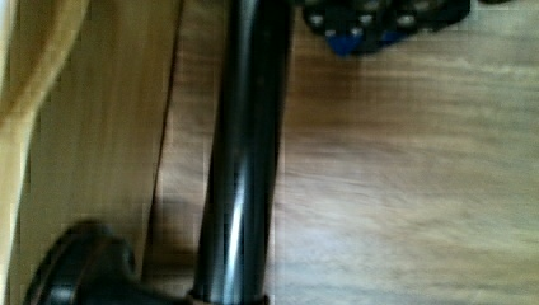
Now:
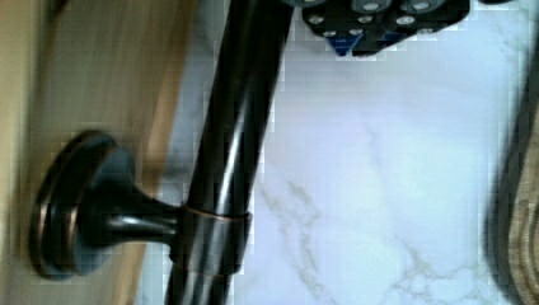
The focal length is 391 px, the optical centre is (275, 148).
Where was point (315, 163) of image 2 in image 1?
out of view
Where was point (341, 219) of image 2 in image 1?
out of view
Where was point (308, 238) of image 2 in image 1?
out of view
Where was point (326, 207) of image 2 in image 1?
out of view
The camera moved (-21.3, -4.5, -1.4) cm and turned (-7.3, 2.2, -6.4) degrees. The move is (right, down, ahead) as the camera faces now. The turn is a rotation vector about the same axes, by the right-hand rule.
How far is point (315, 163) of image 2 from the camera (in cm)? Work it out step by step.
Match in image 1: out of view, so can't triangulate
Estimated depth ≈ 21.6 cm
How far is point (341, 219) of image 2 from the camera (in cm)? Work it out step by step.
Match in image 1: out of view, so can't triangulate
Estimated depth ≈ 21.6 cm
